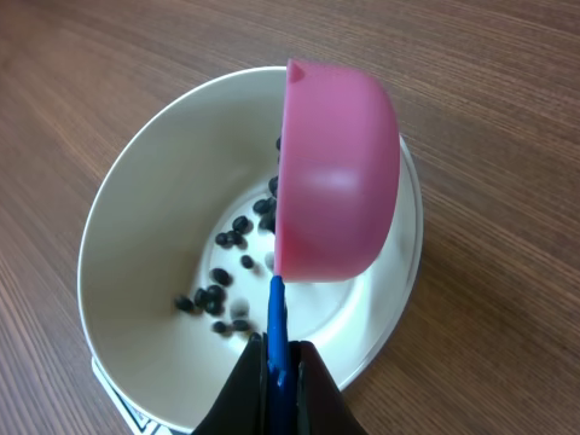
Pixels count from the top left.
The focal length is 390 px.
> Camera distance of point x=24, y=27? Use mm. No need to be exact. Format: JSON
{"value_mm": 525}
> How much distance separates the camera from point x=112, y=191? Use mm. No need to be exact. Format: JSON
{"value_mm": 212}
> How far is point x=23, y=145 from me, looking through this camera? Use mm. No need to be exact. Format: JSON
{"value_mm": 432}
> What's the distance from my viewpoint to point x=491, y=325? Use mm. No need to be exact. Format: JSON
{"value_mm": 214}
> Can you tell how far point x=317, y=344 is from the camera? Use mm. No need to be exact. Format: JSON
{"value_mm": 208}
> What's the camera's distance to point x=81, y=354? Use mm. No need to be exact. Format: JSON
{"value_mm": 305}
